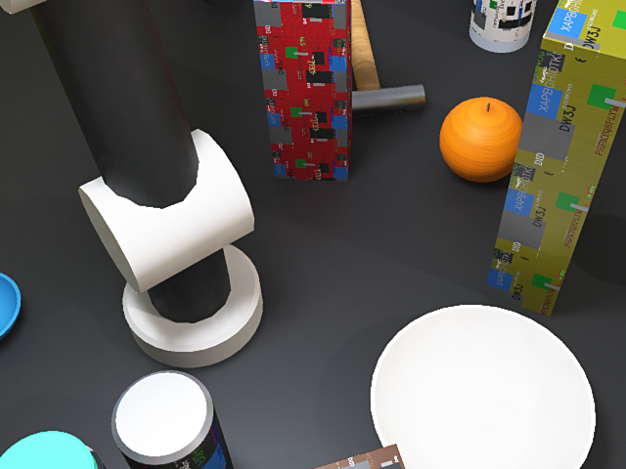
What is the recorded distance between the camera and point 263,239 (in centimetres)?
76.1

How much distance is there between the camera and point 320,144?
0.76 m

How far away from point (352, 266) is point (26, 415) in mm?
303

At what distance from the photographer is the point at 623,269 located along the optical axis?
722 mm

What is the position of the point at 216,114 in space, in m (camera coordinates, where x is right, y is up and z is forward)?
(-0.103, 0.129, 0.867)

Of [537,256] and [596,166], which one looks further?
[537,256]

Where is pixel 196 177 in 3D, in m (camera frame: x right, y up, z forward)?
(-0.082, 0.040, 0.568)

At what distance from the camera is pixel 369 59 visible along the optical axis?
876mm

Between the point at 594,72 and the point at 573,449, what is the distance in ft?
0.91

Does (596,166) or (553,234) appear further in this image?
(553,234)

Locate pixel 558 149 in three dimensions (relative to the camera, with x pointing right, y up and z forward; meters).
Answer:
(0.169, 0.059, 0.547)

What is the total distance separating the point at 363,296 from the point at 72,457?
0.31m

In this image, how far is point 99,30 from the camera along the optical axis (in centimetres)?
46.6

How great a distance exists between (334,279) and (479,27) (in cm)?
36.6

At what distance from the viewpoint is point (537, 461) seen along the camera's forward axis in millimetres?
604

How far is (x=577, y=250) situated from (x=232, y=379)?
33.7 cm

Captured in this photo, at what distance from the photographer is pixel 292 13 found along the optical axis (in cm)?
64.5

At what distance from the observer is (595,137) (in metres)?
0.53

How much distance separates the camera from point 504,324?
0.65 meters

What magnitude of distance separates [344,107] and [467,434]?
30.1 centimetres
